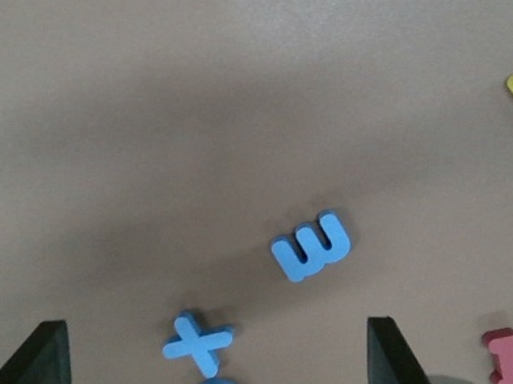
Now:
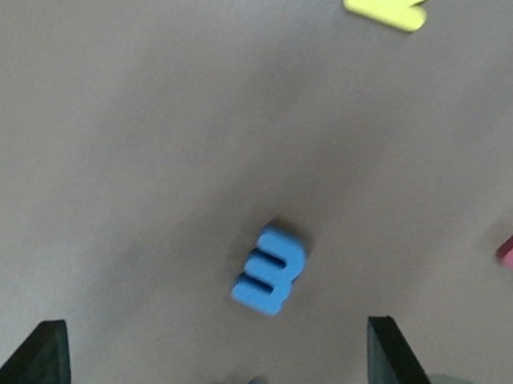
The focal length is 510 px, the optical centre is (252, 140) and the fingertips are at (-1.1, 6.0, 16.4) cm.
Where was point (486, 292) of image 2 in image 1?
[457, 359]
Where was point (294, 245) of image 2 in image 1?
[344, 235]
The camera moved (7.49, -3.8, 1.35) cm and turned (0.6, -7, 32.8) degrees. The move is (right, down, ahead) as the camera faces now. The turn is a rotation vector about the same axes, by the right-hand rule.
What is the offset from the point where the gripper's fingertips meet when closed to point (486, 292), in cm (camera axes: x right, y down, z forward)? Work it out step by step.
Match in image 1: (457, 359)
Lens distortion: small
With the camera's turn undone = (457, 359) rotated by (-0.6, 7, -32.8) degrees = (628, 206)
Disparity in x = 628 − 486 = 142 px
Pixels from centre = 628 − 252 = 376 px
Depth = (focal length × move right − pixels from centre × move ahead) ÷ disparity = (510 × 7.49 − 376 × 1.35) ÷ 142 = (3819.9 − 507.6) ÷ 142 = 3312.3 ÷ 142 = 23.3 cm
Right of the camera = (x − centre x) × depth ÷ focal length = (486 − 252) × 23.3 ÷ 510 = 10.7 cm
Down from the camera = (y − centre y) × depth ÷ focal length = (292 − 140) × 23.3 ÷ 510 = 6.9 cm
Offset = (right, down, depth) − fingertips = (10.7, 6.9, 23.3) − (-1.1, 6.0, 16.4) = (11.8, 0.9, 6.9) cm
Is that point where the fingertips would close? no
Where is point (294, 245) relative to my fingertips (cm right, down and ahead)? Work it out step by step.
Match in image 1: (344, 235)
Lens distortion: small
With the camera's turn undone = (344, 235) rotated by (-0.6, 7, -32.8) degrees = (447, 158)
Disparity in x = 447 − 294 = 153 px
Pixels from centre = 447 − 252 = 195 px
Depth = (focal length × move right − pixels from centre × move ahead) ÷ disparity = (510 × 7.49 − 195 × 1.35) ÷ 153 = (3819.9 − 263.25) ÷ 153 = 3556.65 ÷ 153 = 23.2 cm
Right of the camera = (x − centre x) × depth ÷ focal length = (294 − 252) × 23.2 ÷ 510 = 1.9 cm
Down from the camera = (y − centre y) × depth ÷ focal length = (245 − 140) × 23.2 ÷ 510 = 4.8 cm
Offset = (right, down, depth) − fingertips = (1.9, 4.8, 23.2) − (-1.1, 6.0, 16.4) = (3.0, -1.2, 6.8) cm
Is that point where the fingertips would close? no
